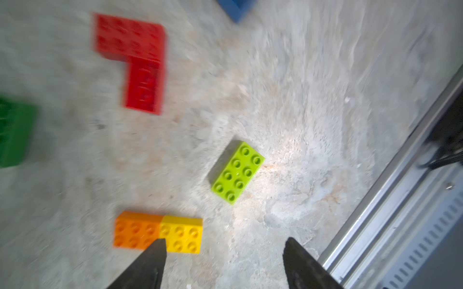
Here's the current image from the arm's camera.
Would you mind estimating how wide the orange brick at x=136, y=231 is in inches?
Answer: approximately 1.8 inches
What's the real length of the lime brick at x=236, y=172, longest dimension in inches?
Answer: approximately 2.6 inches
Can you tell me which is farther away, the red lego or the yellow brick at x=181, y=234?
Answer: the yellow brick
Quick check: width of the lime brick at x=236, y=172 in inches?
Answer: approximately 1.4 inches
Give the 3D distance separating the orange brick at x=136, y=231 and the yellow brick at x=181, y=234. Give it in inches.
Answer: approximately 1.9 inches
